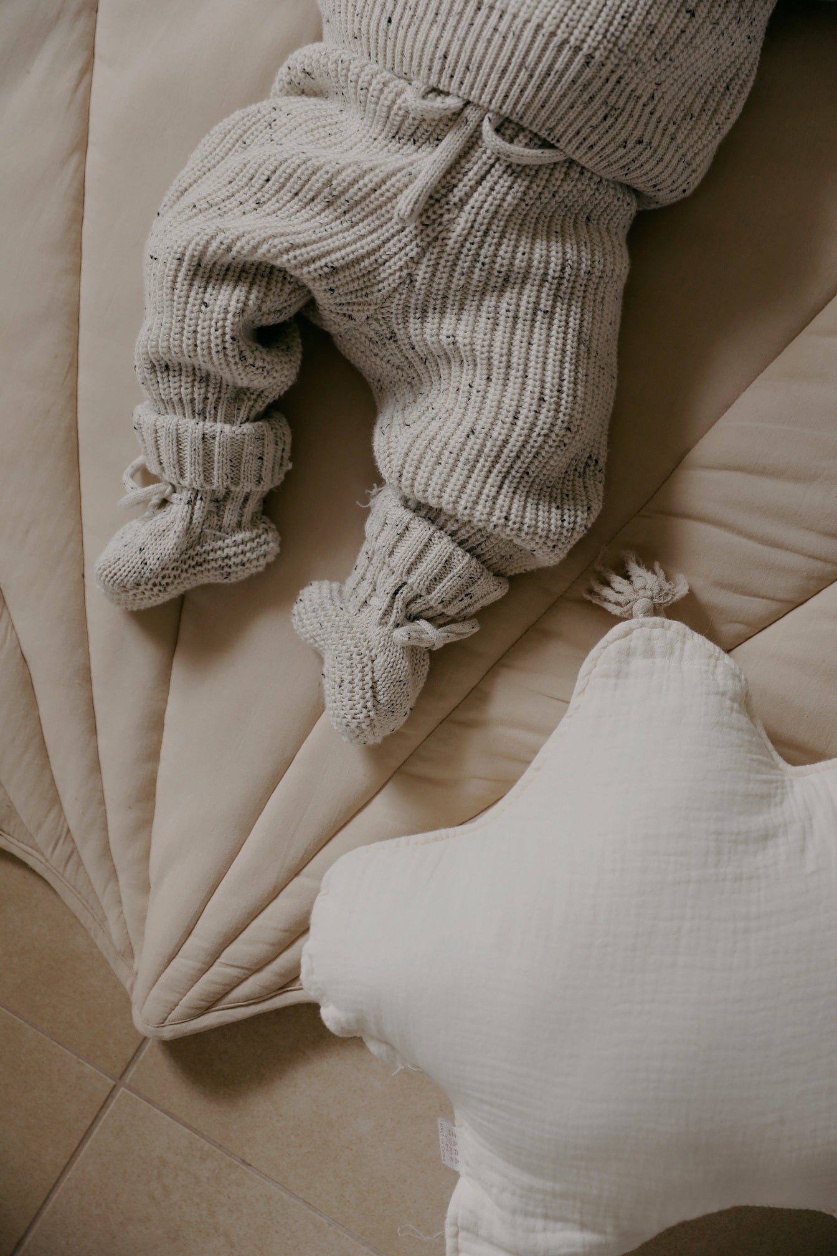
(1) I'd like the distance from the camera to the cushion tassel. No need to be exact.
Solution: I'd estimate 529 mm.
(2) How far off is the surface at <165, 118> from whoever took this picture? No need to be exact.
Solution: That's 561 mm.
(3) Tell me how far into the scene the knitted bootie near <389, 617> sits, measured from the camera. No need to be exact.
Solution: I'd say 519 mm.
